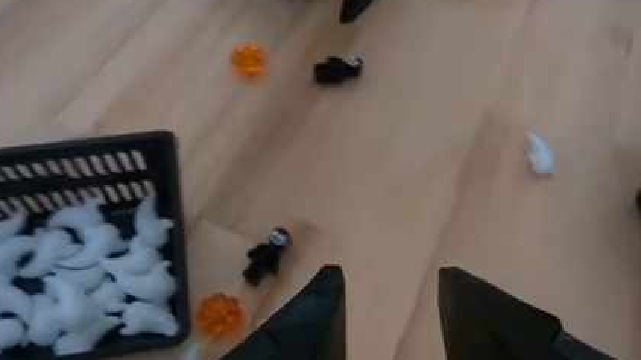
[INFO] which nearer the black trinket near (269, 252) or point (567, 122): the black trinket near (269, 252)
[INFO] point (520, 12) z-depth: 41.2 cm
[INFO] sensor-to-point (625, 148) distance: 34.4 cm
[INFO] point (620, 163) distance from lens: 33.6 cm
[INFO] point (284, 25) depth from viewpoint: 38.4 cm
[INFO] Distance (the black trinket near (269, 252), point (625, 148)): 26.7 cm
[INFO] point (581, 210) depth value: 31.4 cm
